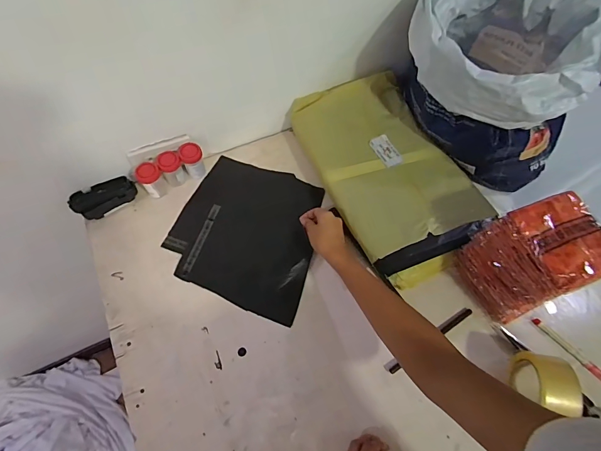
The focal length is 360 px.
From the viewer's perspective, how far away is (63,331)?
1.367 metres

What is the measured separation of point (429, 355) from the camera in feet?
1.451

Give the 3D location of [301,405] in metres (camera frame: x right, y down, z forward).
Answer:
(0.001, 0.275, 0.547)

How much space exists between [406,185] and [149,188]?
0.500 meters

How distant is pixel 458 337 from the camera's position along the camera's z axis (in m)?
0.601

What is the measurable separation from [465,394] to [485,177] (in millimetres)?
459

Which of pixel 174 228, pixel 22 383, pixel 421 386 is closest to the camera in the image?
pixel 421 386

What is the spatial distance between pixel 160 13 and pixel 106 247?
433 mm

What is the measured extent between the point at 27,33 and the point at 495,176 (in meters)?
0.862

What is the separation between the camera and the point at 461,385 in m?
0.402

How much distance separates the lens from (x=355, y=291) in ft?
1.790

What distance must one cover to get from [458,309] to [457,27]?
22.95 inches

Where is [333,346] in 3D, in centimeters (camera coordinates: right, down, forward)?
(5.5, 19.9, 58.8)

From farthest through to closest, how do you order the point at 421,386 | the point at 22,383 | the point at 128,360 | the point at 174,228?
the point at 22,383 → the point at 174,228 → the point at 128,360 → the point at 421,386

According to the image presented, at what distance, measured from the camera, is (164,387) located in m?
0.563

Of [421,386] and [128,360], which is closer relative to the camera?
[421,386]

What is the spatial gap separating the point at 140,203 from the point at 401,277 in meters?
0.530

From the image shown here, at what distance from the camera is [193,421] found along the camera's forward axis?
0.538 m

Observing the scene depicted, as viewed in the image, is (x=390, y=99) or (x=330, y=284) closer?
(x=330, y=284)

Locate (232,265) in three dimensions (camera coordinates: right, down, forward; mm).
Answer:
(-125, 74, 663)

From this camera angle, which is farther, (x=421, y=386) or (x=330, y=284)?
(x=330, y=284)

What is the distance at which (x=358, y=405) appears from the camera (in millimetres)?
544

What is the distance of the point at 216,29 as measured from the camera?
65.7cm
